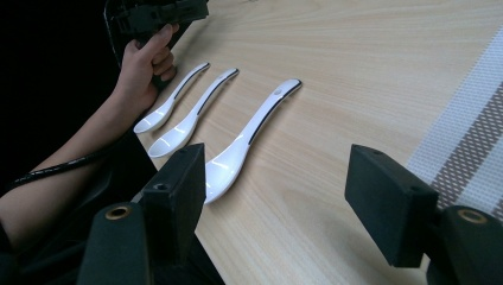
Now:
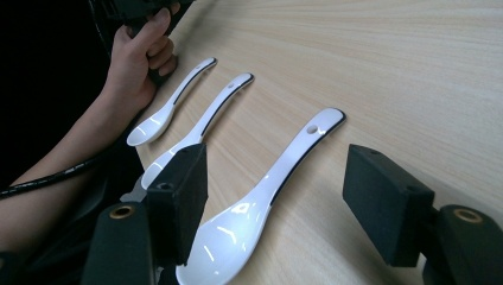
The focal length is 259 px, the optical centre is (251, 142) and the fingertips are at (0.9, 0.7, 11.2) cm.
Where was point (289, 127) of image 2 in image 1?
[263, 98]
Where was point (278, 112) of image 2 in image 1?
[255, 90]
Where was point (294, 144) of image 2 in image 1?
[264, 105]
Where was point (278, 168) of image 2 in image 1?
[252, 120]
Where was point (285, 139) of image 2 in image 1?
[259, 105]
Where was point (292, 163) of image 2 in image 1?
[262, 115]
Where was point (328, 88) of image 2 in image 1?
[290, 68]
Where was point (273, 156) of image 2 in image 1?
[249, 117]
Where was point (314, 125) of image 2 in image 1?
[279, 90]
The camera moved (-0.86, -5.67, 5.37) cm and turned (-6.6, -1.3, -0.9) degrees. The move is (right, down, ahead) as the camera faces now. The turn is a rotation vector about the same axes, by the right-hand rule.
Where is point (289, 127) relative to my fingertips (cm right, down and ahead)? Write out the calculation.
In image 1: (263, 98)
Lens distortion: small
With the camera's turn undone = (263, 98) rotated by (6.6, 1.3, 0.9) degrees = (270, 67)
Shift in y = 67 - 127 = -60 px
Pixels from centre = 67 - 142 = -75 px
Depth = (focal length · move down - pixels from centre · move ahead) / shift = (259 · (-5.67) - (-75) · 5.37) / (-60) = (-1468.53 - (-402.75)) / (-60) = -1065.78 / (-60) = 17.8 cm
Right of the camera = (x - centre x) · depth / focal length = (289 - 251) · 17.8 / 259 = 2.6 cm
Down from the camera = (y - centre y) · depth / focal length = (127 - 142) · 17.8 / 259 = -1.0 cm
Offset = (right, down, depth) - fingertips = (2.6, -1.0, 17.8) - (0.9, 0.7, 11.2) = (1.7, -1.7, 6.6) cm
Between the fingers? no
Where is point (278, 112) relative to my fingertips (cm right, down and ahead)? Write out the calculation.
In image 1: (255, 90)
Lens distortion: small
With the camera's turn undone = (255, 90) rotated by (6.6, 1.3, 0.9) degrees = (262, 58)
Shift in y = 58 - 112 = -54 px
Pixels from centre = 58 - 142 = -84 px
Depth = (focal length · move down - pixels from centre · move ahead) / shift = (259 · (-5.67) - (-84) · 5.37) / (-54) = (-1468.53 - (-451.08)) / (-54) = -1017.45 / (-54) = 18.8 cm
Right of the camera = (x - centre x) · depth / focal length = (278 - 251) · 18.8 / 259 = 2.0 cm
Down from the camera = (y - centre y) · depth / focal length = (112 - 142) · 18.8 / 259 = -2.2 cm
Offset = (right, down, depth) - fingertips = (2.0, -2.2, 18.8) - (0.9, 0.7, 11.2) = (1.1, -2.9, 7.6) cm
Between the fingers? no
